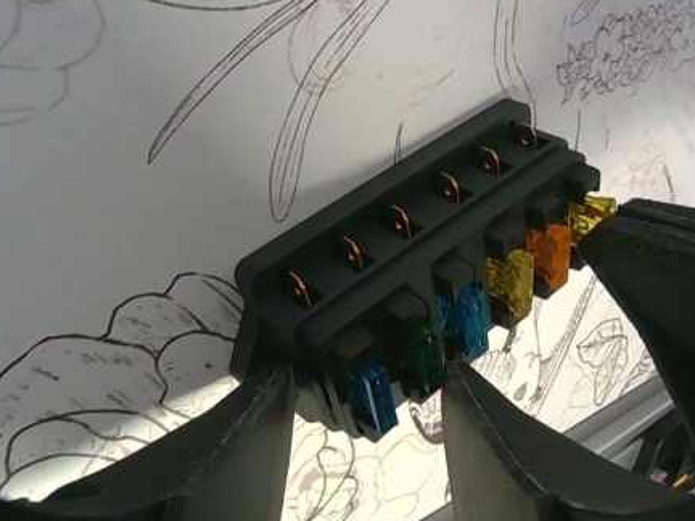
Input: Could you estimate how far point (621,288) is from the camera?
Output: About 6 inches.
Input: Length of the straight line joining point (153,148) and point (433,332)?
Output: Close to 3 inches.
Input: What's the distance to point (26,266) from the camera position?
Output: Roughly 5 inches from the viewpoint.
